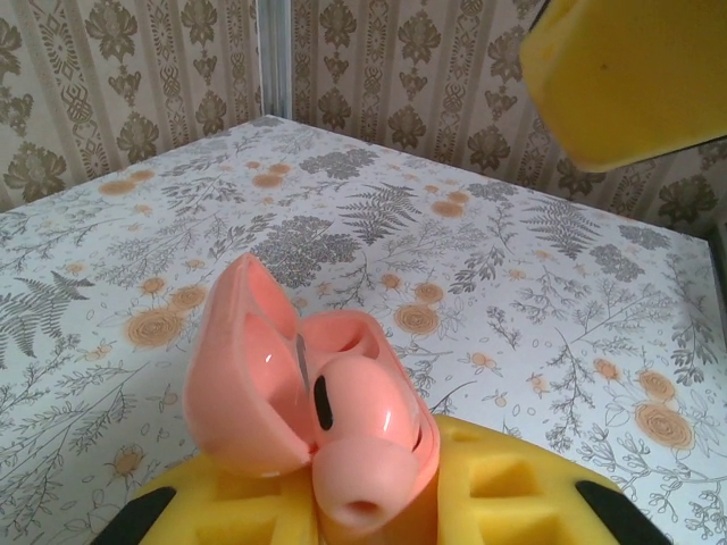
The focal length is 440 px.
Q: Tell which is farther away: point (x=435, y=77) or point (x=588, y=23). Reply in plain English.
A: Of point (x=435, y=77) and point (x=588, y=23), the one farther from the camera is point (x=435, y=77).
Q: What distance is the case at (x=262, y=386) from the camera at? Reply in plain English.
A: The camera is separated from the case at (x=262, y=386) by 7.1 cm.
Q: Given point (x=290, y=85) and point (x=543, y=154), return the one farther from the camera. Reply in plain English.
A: Of point (x=290, y=85) and point (x=543, y=154), the one farther from the camera is point (x=290, y=85).
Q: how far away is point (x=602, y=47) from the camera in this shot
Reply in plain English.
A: The distance between the lens and point (x=602, y=47) is 6.6 cm.
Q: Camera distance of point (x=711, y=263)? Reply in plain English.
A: Point (x=711, y=263) lies at roughly 51.5 cm from the camera.
